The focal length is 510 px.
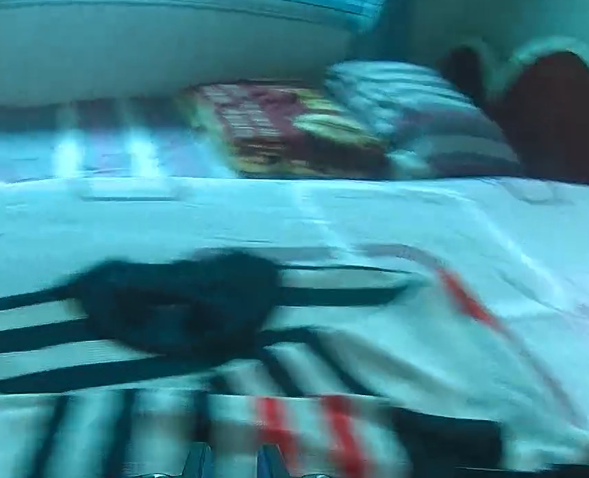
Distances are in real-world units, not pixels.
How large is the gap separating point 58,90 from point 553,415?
1866 mm

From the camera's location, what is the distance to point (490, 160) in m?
1.584

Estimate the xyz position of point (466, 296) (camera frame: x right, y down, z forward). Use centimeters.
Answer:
(13.9, 4.2, 39.5)

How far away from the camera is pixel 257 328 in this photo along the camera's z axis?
1.063 feet

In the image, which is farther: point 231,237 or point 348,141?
point 348,141

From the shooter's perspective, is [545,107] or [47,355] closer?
[47,355]

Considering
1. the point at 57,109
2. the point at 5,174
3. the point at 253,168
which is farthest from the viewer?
the point at 57,109

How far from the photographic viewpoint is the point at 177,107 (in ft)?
5.892

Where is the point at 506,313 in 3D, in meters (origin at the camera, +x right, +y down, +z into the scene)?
(0.193, 0.060, 0.433)

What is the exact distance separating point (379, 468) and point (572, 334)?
30.2 cm

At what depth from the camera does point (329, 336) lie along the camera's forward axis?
1.078ft

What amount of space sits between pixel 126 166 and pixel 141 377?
1105mm

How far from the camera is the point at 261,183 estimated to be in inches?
21.67

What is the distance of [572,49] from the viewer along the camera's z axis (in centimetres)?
160.1

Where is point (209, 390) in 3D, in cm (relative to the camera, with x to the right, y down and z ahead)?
(-4.5, 8.1, 26.4)

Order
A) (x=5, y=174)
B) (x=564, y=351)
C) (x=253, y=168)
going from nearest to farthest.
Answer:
(x=564, y=351)
(x=5, y=174)
(x=253, y=168)

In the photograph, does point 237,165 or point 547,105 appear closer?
point 237,165

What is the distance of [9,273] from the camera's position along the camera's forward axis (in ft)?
1.062

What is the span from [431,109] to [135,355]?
150.3cm

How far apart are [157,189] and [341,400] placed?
30.1cm

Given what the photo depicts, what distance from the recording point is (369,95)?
174.5cm

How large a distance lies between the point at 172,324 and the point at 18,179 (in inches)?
39.19

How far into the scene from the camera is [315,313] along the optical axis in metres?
0.353
